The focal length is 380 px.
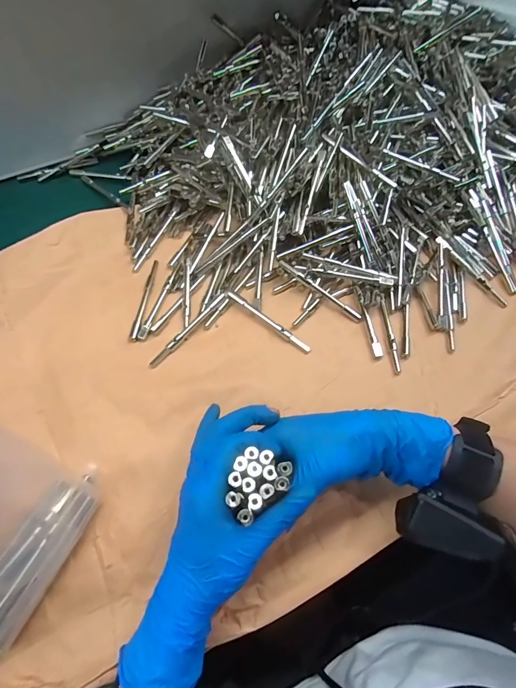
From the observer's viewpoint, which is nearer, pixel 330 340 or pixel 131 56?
pixel 330 340

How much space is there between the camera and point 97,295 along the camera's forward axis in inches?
17.77

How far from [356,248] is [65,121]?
1.680 ft

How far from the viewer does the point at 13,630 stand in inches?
11.05

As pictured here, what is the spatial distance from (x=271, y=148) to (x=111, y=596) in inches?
19.39

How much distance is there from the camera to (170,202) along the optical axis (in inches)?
19.95

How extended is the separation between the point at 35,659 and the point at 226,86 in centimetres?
65.0

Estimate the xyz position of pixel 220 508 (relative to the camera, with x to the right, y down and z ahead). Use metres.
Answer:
(-0.024, 0.105, 0.245)

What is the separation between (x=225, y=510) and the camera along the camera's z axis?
24.4cm

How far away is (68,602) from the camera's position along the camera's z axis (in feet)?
0.99

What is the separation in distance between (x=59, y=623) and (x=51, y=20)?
0.72m

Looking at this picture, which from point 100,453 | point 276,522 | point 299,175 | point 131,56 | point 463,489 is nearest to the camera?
point 276,522

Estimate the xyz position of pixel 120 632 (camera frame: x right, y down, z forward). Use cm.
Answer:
(-10.5, 22.0, 29.2)

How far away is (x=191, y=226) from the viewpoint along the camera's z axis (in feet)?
1.65

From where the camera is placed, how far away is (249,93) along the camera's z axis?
508mm

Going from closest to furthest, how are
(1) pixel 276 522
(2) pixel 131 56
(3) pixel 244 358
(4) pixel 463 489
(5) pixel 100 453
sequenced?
(1) pixel 276 522 → (4) pixel 463 489 → (5) pixel 100 453 → (3) pixel 244 358 → (2) pixel 131 56

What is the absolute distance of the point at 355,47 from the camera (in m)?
0.52

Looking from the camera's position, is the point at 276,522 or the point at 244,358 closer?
the point at 276,522

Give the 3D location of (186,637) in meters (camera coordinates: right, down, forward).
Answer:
(-0.045, 0.184, 0.241)

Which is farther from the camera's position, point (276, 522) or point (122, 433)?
point (122, 433)

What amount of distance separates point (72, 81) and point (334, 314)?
54.6 cm

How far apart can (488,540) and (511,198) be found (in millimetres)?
416

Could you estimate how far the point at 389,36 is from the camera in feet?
1.72
